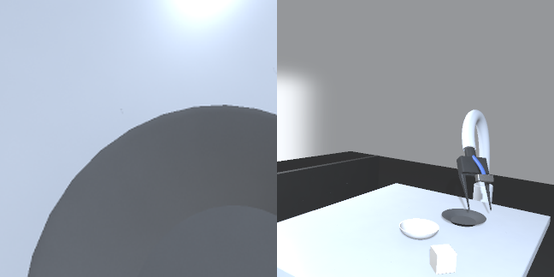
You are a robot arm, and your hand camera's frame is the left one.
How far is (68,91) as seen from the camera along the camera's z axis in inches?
6.20

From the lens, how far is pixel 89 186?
12.2cm

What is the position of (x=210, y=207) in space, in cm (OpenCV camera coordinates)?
(2.6, 2.4, 14.4)

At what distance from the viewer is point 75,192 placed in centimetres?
11.9

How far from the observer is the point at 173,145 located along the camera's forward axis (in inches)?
5.46

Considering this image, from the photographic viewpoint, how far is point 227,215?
144mm

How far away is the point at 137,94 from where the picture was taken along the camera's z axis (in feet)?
0.539

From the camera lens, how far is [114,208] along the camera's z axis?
0.412 ft

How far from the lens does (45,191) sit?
0.448 ft

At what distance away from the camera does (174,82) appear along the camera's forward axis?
0.563 feet
